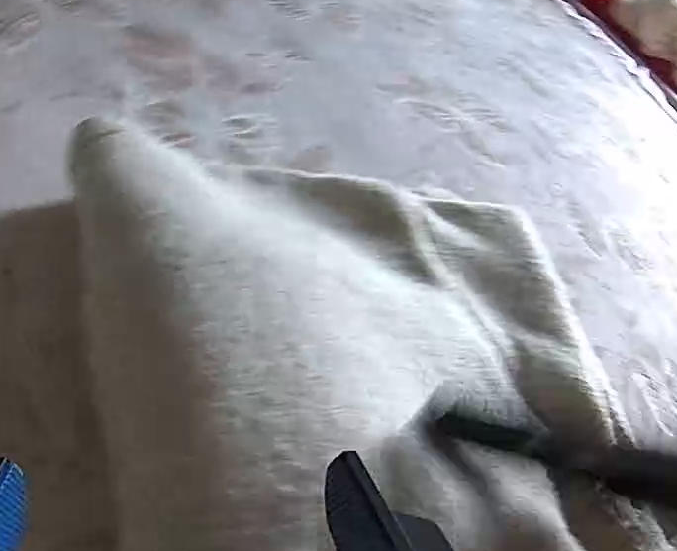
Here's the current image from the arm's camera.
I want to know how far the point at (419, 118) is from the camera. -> roughly 20.4 in
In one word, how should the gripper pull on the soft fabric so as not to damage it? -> Gently
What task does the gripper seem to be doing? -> It seems to be handling or folding a piece of soft cream-white fabric.
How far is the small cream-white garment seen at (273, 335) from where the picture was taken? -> roughly 8.4 in
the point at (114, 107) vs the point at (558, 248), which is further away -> the point at (558, 248)
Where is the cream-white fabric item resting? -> It is lying on a pale surface with a leafy-looking pattern.
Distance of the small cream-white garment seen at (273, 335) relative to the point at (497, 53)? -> roughly 26.0 in
